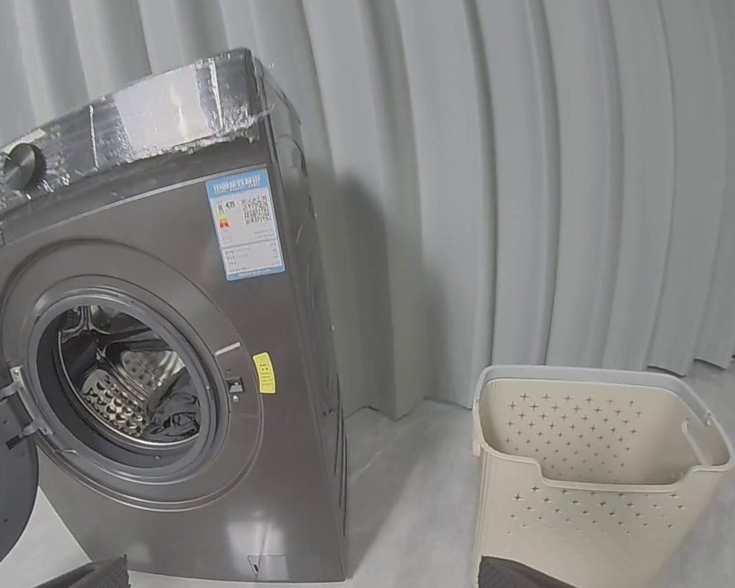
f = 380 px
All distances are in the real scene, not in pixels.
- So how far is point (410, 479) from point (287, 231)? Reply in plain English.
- The Euclidean distance from point (410, 479) to point (287, 231) measures 72.0 cm.
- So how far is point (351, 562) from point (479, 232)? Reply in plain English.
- The Euclidean distance from point (351, 562) to point (479, 232) measures 83.7 cm.
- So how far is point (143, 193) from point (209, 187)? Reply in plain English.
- The Euclidean distance from point (143, 193) to point (209, 187) measures 7.7 cm.
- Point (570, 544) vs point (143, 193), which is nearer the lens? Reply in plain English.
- Between point (143, 193) and point (570, 544), the nearer to the camera turns out to be point (143, 193).
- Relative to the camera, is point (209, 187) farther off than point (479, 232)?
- no
